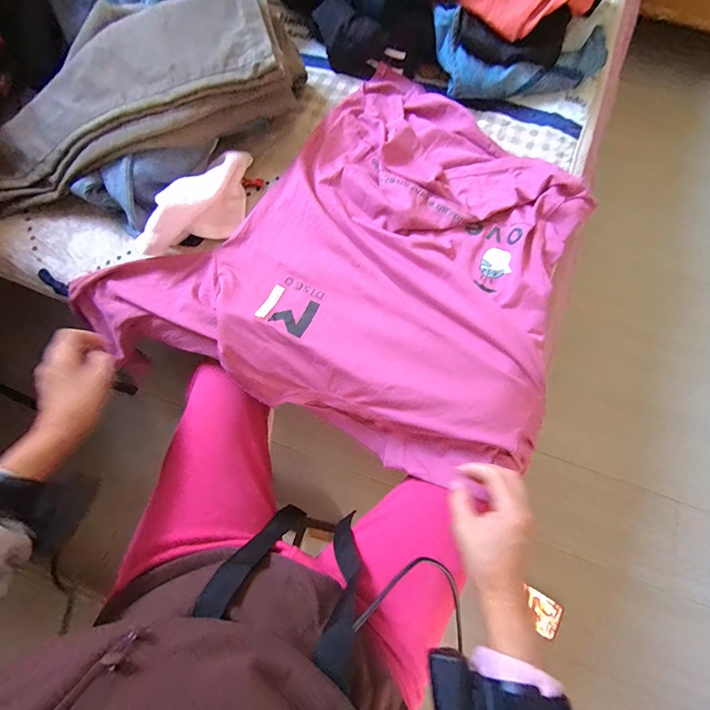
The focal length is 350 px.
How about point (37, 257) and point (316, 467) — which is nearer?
point (37, 257)

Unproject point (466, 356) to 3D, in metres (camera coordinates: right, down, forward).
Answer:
(0.137, 0.002, 0.434)

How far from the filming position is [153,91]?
0.436 metres

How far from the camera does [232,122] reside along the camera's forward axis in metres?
0.471

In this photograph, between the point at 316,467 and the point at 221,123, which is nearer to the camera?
the point at 221,123

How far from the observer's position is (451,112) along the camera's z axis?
0.519m

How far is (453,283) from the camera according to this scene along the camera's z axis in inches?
17.91

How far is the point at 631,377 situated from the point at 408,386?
1191mm

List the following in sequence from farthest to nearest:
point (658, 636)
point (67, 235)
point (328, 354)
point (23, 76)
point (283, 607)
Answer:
point (658, 636), point (23, 76), point (67, 235), point (328, 354), point (283, 607)

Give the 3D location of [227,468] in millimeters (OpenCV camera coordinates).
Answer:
(-164, 146, 457)

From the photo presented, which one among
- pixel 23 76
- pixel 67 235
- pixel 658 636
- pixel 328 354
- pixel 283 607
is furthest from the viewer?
pixel 658 636

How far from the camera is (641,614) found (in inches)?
35.57

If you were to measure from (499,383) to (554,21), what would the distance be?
0.518m

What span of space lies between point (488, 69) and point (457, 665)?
28.29 inches

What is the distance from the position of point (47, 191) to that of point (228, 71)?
28.7cm

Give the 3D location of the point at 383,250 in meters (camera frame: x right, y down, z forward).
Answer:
(0.037, -0.136, 0.464)

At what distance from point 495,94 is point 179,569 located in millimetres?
765

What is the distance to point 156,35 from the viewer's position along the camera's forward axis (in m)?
0.426

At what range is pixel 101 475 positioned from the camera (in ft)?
2.932

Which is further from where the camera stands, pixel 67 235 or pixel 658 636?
pixel 658 636

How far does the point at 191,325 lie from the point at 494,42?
58.9 cm

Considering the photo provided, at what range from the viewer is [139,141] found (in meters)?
0.438

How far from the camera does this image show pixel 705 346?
3.561ft
